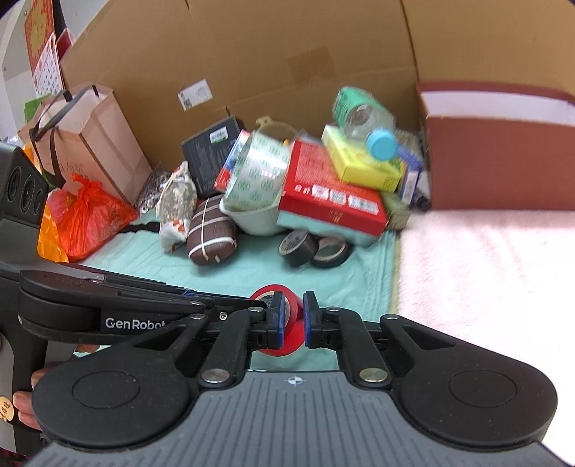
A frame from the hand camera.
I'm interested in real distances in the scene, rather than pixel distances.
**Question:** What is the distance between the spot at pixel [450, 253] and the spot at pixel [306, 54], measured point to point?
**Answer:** 35.4 centimeters

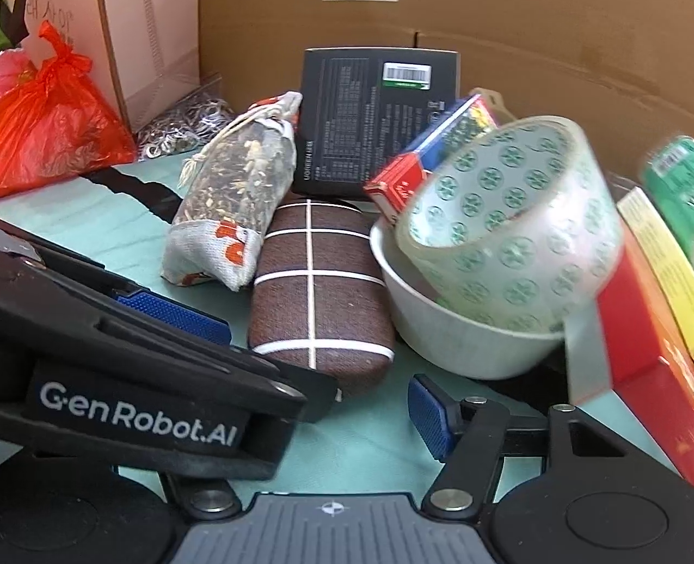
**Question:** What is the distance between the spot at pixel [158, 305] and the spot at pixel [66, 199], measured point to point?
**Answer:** 25.0 centimeters

